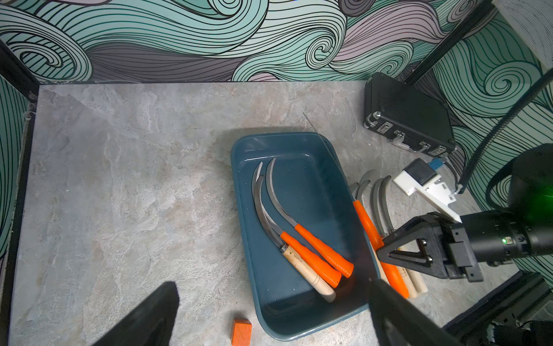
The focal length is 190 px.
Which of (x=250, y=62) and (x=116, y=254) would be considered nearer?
(x=116, y=254)

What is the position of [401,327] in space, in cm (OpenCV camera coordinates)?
(4.8, 5.4, 7.3)

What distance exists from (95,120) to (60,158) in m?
0.094

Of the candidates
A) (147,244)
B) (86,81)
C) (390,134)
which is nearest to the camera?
(147,244)

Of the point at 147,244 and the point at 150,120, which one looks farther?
the point at 150,120

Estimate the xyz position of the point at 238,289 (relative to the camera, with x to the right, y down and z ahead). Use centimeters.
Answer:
(-6.5, 19.7, 35.7)

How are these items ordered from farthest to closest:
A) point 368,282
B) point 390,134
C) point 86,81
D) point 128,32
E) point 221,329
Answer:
1. point 390,134
2. point 86,81
3. point 128,32
4. point 368,282
5. point 221,329

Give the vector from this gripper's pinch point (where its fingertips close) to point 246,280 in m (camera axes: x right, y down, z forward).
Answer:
(-0.052, 0.135, 0.271)

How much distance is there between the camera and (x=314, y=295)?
0.384m

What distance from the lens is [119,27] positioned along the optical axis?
0.392m

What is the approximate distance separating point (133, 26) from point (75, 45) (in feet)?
0.409

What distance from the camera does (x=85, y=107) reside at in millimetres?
415

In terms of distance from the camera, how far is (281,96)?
1.865ft

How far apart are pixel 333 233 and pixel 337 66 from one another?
49.9 cm

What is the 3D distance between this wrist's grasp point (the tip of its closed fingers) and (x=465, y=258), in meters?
0.262

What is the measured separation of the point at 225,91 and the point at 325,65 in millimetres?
326

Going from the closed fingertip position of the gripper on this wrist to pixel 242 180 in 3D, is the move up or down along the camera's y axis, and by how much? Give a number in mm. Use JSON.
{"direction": "up", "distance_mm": 40}

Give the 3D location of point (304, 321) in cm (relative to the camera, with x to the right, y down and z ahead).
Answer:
(5.1, 22.7, 32.1)

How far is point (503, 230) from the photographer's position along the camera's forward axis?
0.228 meters

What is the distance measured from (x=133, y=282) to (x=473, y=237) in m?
0.493

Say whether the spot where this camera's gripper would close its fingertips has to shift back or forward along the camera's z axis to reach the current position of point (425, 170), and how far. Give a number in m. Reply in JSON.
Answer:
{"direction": "forward", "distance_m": 0.170}

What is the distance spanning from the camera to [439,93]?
28.00 inches

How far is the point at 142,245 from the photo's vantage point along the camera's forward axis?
347mm

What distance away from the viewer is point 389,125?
57.1 cm

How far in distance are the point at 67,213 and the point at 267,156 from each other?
386mm

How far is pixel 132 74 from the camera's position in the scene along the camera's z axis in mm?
472

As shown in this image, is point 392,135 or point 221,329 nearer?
point 221,329
